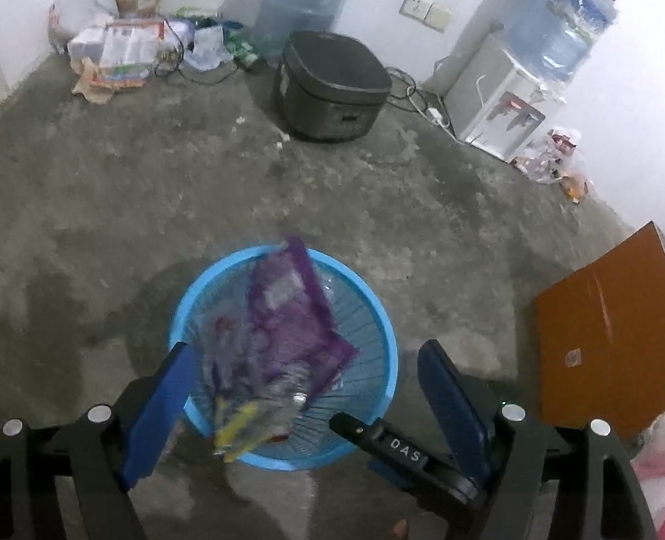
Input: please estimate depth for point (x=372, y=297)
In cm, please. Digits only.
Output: 39.6
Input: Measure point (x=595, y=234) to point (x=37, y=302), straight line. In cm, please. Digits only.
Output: 191.9
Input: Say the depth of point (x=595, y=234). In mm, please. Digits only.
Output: 1196
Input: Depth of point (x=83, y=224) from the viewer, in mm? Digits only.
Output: 510
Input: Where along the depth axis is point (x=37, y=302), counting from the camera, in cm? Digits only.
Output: 42.2
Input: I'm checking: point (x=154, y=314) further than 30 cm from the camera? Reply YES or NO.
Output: YES.
